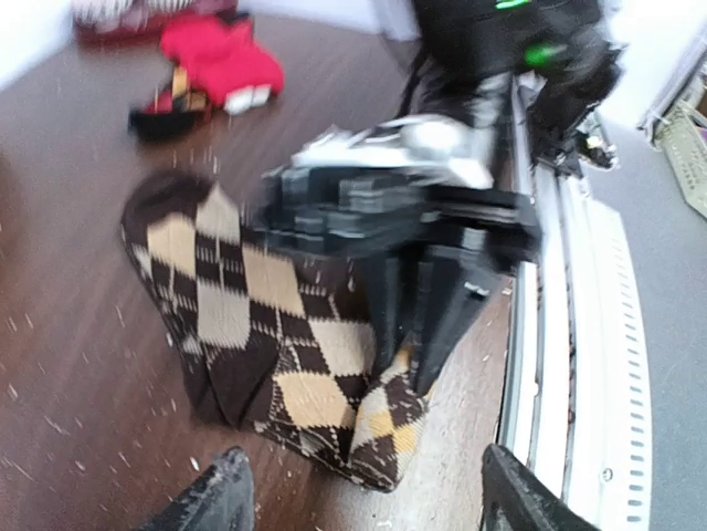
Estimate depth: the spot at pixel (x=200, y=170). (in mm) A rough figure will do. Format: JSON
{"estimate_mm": 271}
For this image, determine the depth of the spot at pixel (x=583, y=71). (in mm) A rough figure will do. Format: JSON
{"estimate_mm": 179}
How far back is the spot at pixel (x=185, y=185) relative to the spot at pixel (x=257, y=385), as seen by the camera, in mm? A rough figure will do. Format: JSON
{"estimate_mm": 69}
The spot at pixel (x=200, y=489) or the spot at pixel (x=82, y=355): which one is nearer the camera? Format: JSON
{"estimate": "spot at pixel (x=200, y=489)"}
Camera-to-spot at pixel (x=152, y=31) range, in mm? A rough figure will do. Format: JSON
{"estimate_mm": 391}
